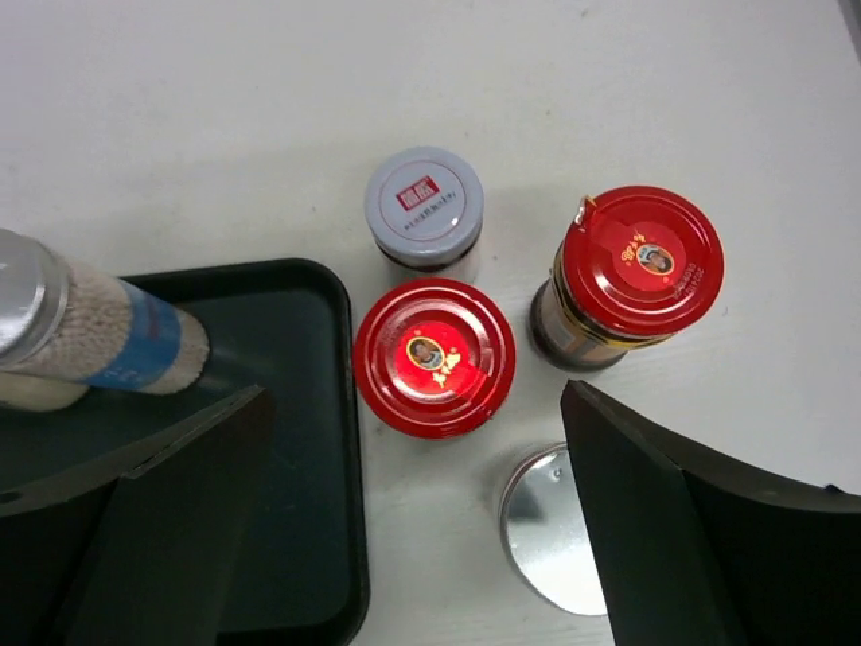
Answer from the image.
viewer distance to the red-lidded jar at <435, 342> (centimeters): 21
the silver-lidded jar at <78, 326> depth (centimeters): 23
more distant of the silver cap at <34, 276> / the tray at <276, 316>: tray
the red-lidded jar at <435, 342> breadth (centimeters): 6
